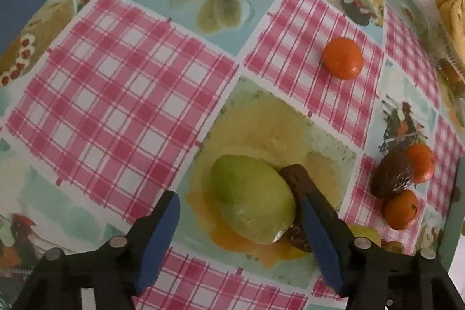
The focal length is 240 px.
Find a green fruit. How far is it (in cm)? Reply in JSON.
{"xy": [254, 199], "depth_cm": 10.9}
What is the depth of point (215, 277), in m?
0.12
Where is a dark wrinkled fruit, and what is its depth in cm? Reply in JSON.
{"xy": [392, 176], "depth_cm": 15.6}
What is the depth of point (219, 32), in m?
0.16
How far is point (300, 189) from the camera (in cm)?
13.2
